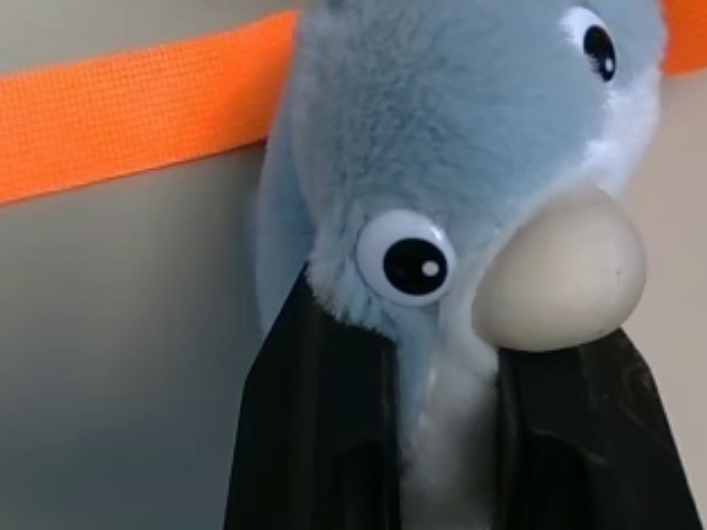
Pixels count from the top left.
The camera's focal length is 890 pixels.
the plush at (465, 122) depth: 8.6 cm.
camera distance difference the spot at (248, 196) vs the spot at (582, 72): 7.2 cm.
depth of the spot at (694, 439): 15.8 cm.
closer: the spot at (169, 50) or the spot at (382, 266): The spot at (382, 266).
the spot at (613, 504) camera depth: 7.3 cm.
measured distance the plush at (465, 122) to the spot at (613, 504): 3.7 cm.
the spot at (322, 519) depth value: 7.6 cm.
